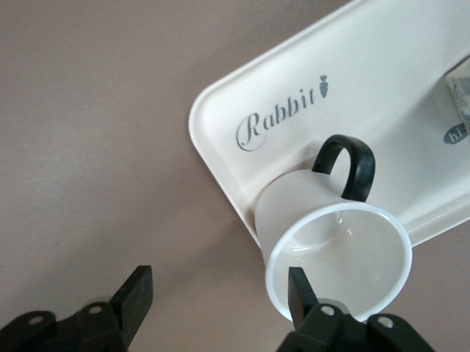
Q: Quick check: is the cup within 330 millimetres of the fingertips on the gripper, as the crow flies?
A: Yep
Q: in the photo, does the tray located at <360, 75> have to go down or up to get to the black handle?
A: Down
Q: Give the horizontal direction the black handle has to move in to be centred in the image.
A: Left
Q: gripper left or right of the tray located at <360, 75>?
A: Left
